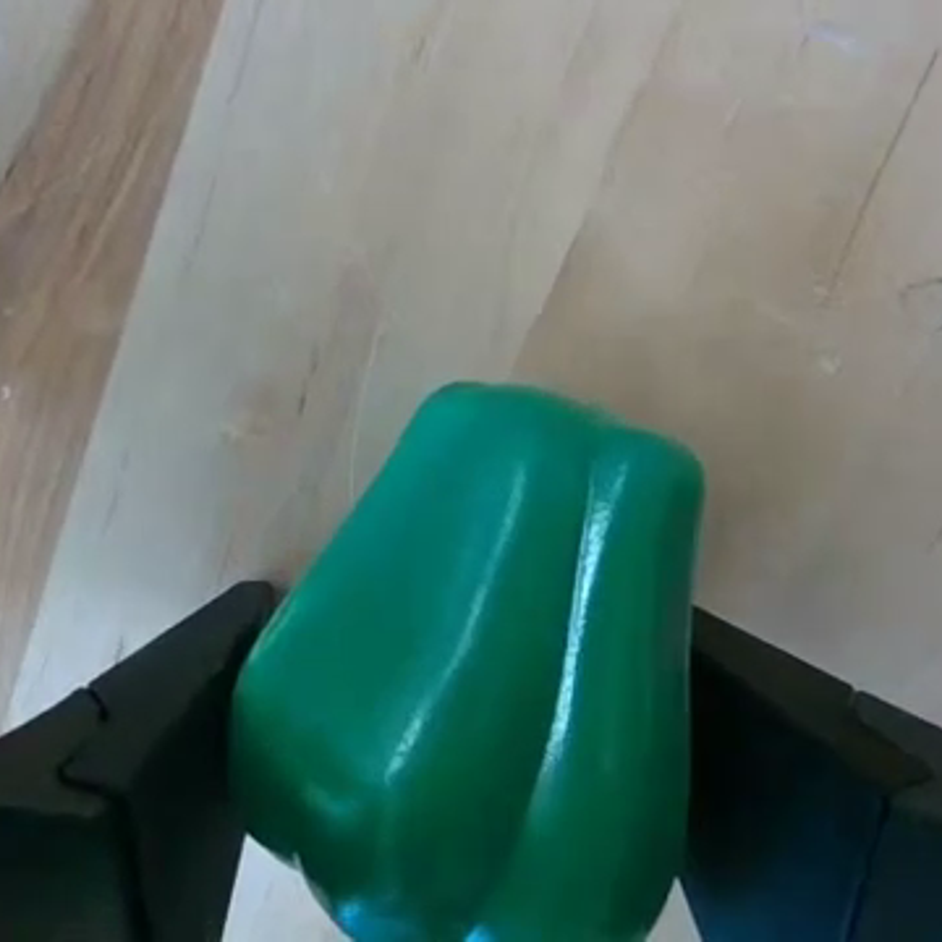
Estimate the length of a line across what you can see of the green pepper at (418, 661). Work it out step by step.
Actual span ≈ 4.0 cm
Endpoints: (253, 653), (687, 675)
Apparent span = √((687 − 253)² + (675 − 653)²) = 435 px
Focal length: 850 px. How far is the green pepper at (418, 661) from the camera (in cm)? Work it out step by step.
Distance from the camera = focal length × actual span ÷ apparent span = 850 × 4.0 ÷ 435 = 7.8 cm
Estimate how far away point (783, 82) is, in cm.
7.9
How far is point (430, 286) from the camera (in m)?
0.09
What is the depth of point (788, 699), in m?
0.07
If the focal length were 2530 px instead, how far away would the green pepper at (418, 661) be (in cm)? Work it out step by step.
Distance from the camera = focal length × actual span ÷ apparent span = 2530 × 4.0 ÷ 435 = 23.3 cm
